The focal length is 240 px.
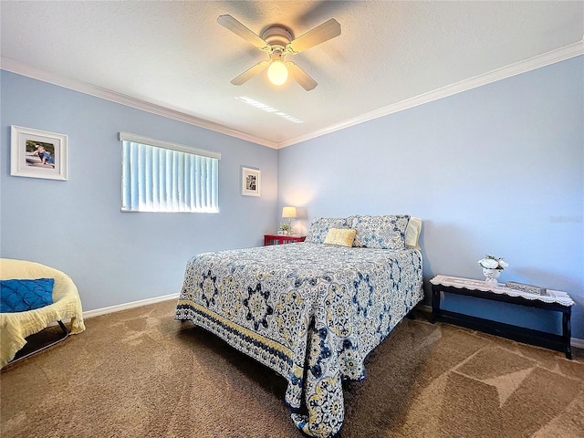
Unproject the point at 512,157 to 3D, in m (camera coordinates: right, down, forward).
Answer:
(2.21, -0.62, 2.39)

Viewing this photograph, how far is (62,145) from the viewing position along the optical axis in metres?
2.53

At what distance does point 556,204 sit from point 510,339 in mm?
1303

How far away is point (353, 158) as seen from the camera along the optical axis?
3.66 metres

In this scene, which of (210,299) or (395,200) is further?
(395,200)

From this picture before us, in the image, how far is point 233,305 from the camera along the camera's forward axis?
1828 millimetres

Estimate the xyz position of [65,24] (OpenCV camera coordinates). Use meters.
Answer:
(-1.72, -1.48, 1.81)

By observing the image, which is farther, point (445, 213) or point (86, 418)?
point (445, 213)

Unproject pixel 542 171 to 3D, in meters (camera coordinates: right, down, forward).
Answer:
(2.36, -0.45, 2.24)

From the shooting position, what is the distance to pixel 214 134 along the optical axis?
3828mm

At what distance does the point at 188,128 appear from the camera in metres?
3.52

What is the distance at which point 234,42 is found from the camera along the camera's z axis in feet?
6.55

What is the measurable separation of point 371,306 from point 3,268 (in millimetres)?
3071

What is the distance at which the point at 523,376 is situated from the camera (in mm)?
1661

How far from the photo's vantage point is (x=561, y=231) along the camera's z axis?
214cm

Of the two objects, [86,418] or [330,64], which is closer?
[86,418]

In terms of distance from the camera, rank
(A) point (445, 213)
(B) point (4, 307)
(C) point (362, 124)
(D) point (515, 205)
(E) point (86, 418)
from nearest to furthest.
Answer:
1. (E) point (86, 418)
2. (B) point (4, 307)
3. (D) point (515, 205)
4. (A) point (445, 213)
5. (C) point (362, 124)

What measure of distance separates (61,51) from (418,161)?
12.5ft

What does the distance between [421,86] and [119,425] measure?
3798 millimetres

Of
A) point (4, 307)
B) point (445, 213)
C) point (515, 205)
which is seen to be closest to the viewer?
point (4, 307)

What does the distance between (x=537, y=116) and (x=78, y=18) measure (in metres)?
3.97

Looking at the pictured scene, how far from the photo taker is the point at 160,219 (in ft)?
10.7

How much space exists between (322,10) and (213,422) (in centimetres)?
267
